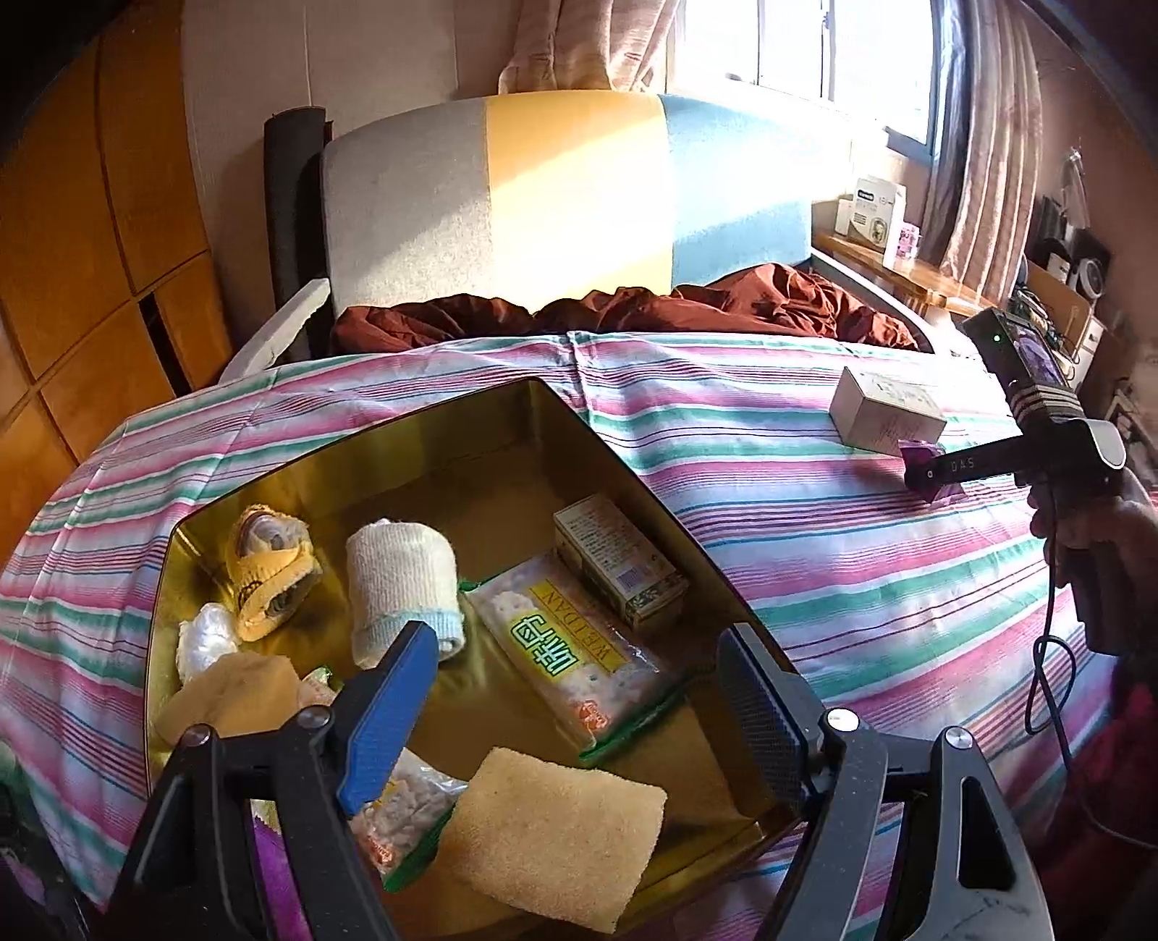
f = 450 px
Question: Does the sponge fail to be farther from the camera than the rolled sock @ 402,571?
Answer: yes

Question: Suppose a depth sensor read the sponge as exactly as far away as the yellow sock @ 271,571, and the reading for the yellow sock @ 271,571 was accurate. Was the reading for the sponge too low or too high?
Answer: too high

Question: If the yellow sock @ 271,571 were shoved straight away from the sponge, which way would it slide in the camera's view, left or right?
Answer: left

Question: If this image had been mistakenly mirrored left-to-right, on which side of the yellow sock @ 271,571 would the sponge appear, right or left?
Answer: left

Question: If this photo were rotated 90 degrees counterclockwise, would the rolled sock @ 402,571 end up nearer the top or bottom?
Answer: bottom

